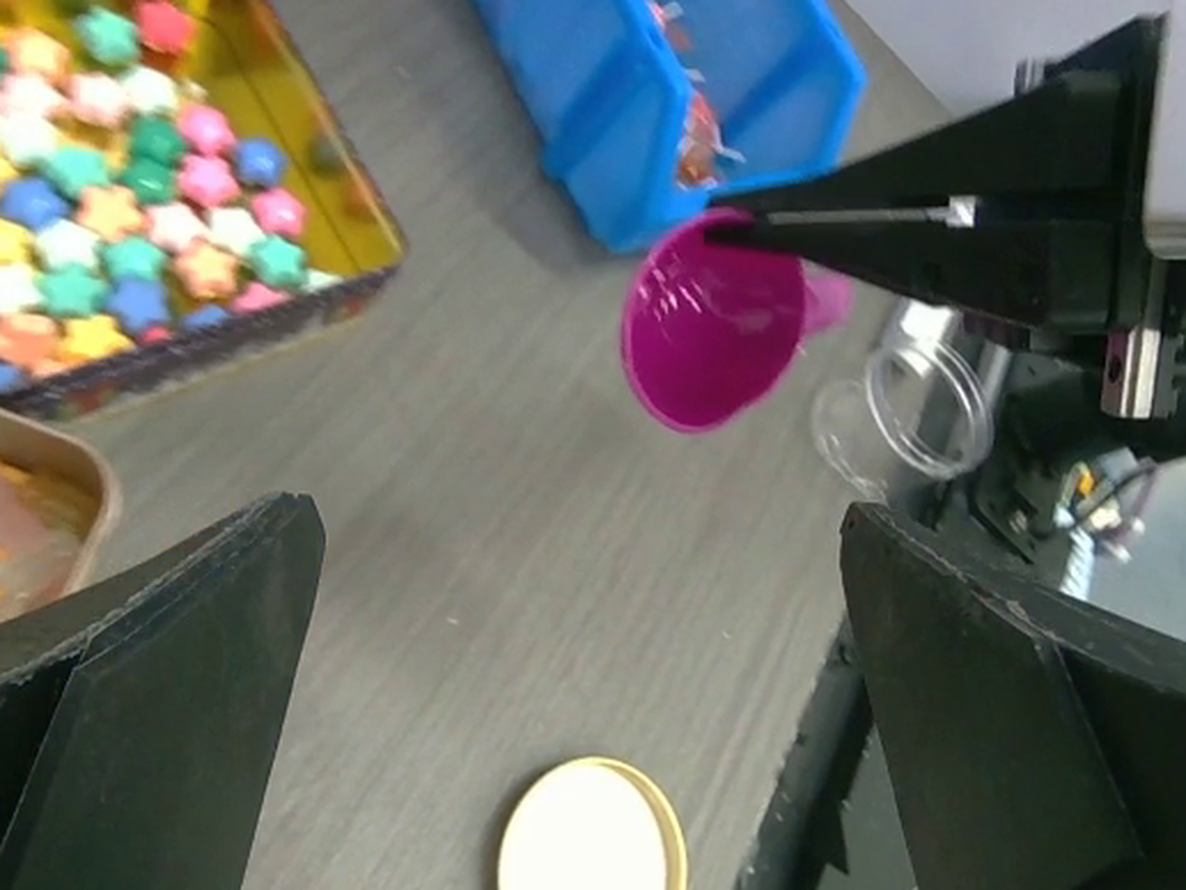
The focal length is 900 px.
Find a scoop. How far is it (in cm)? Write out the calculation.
Pixel: (719, 317)
Opposite edges: (654, 250), (779, 378)
Size in the image = sqrt((779 - 654)**2 + (378 - 250)**2) = 179 px
True size ~ 5.6 cm
Depth = focal length * true size / size in the image = 900 * 5.6 / 179 = 28.2 cm
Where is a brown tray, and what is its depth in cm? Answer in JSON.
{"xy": [244, 60], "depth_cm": 40.8}
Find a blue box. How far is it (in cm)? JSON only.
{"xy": [597, 72], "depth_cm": 44.0}
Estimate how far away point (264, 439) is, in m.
0.368
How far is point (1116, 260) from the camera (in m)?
0.176
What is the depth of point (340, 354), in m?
0.399
